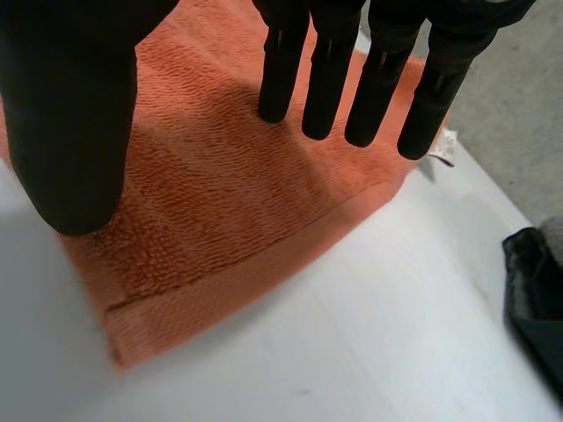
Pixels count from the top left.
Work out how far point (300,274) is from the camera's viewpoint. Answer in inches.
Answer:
5.8in.
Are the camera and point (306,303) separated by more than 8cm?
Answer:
Yep.
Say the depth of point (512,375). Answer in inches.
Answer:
8.1in.
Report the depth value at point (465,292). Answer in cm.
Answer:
23.5cm.
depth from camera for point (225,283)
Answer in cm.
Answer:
11.9cm.
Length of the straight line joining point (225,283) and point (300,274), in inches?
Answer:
1.5in.
